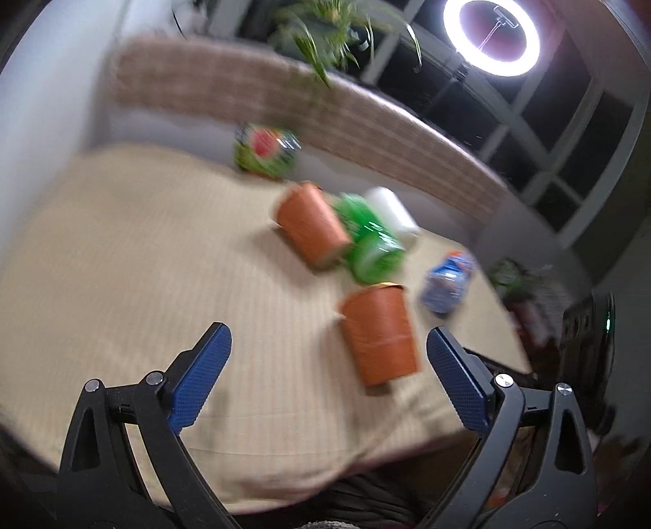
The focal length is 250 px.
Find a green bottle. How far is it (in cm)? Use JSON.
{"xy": [376, 254], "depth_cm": 28.6}
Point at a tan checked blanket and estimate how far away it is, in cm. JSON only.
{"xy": [145, 247], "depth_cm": 21.0}
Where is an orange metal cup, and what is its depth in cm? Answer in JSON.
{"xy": [378, 331], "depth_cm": 20.7}
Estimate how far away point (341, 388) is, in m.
0.21
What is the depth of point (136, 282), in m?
0.18
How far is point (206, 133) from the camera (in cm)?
36.9
